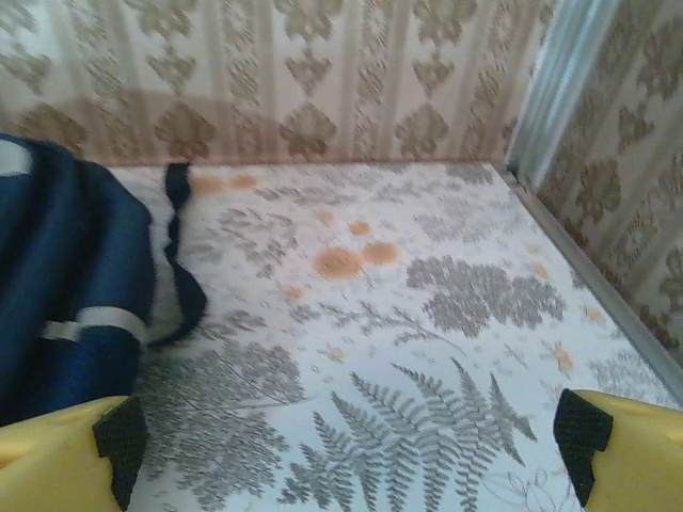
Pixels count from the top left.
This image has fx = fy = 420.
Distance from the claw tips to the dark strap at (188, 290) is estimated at 262 millimeters.
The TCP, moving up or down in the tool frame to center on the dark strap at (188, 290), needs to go 90 millimeters down.
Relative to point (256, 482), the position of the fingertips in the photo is higher.
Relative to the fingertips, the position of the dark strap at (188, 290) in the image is higher.
